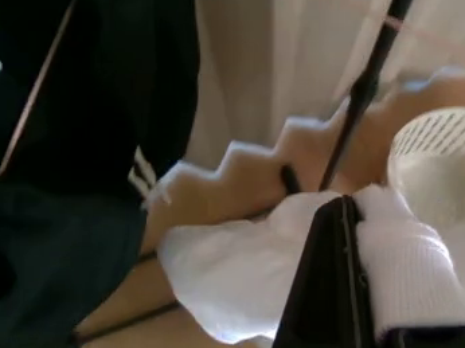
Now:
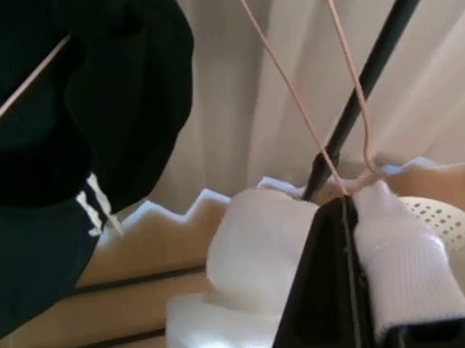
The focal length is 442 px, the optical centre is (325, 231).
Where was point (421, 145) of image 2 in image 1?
[445, 52]
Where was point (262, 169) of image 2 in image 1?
[287, 111]
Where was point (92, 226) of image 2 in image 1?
[142, 199]
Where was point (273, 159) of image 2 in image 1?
[294, 96]
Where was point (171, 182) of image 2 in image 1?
[198, 139]
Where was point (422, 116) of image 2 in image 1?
[444, 19]
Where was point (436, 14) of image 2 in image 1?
out of view
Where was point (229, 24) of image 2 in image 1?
out of view
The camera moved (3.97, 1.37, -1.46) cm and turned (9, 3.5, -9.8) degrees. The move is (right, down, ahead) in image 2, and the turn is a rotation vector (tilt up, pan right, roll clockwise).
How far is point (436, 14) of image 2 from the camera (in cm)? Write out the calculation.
Match in image 1: out of view, so can't triangulate
Estimated depth ~ 87.5 cm
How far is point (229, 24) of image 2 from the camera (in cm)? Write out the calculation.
Match in image 1: out of view, so can't triangulate
Estimated depth ~ 77.8 cm
